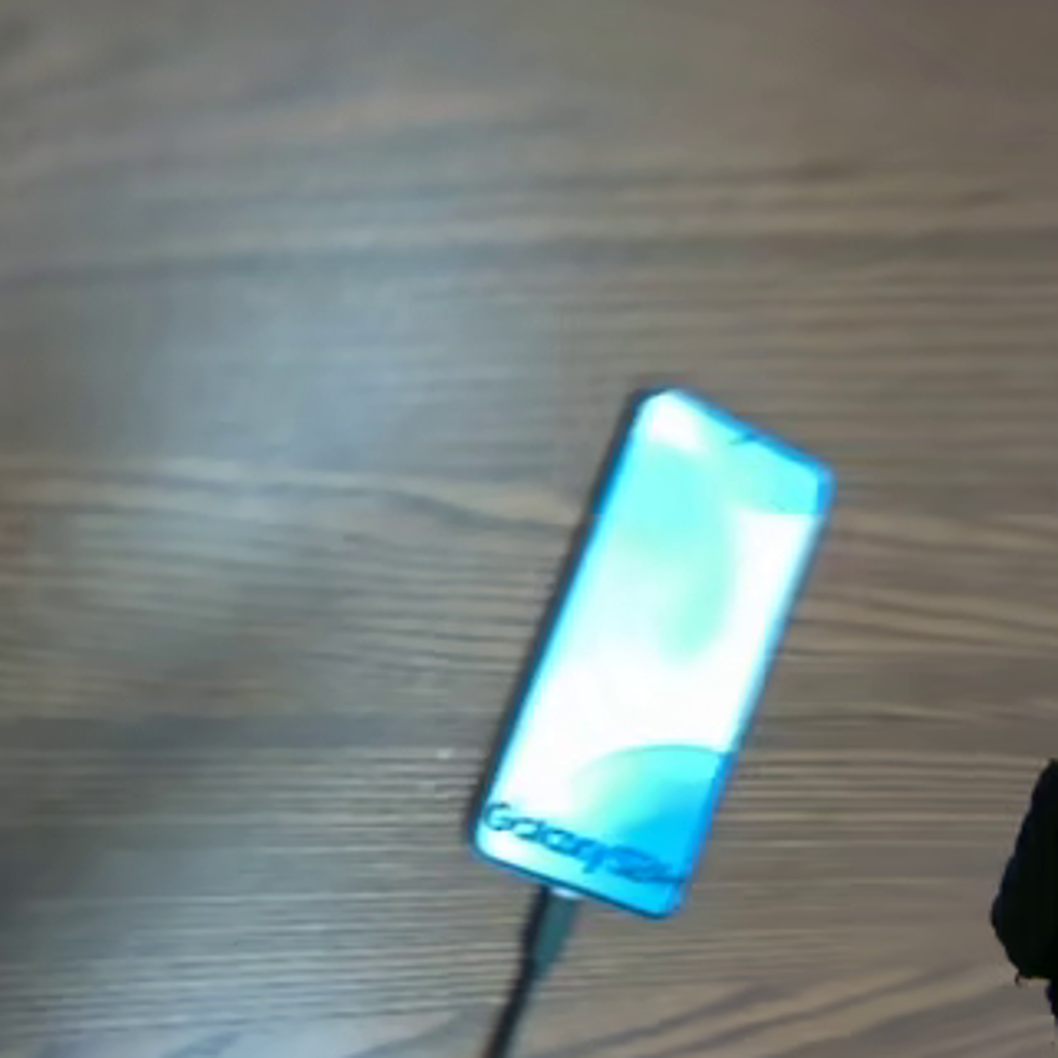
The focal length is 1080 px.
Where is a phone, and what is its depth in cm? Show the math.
Location: (667, 641)
Endpoints: (564, 888), (742, 423)
Size in the image = √((742 - 564)² + (888 - 423)²) = 498 px
Physical size ≈ 15.7 cm
Depth = focal length · physical size / size in the image = 1080 · 15.7 / 498 = 34.0 cm
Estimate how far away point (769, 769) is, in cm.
36.1
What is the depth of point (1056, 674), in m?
0.397
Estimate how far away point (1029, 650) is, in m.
0.394
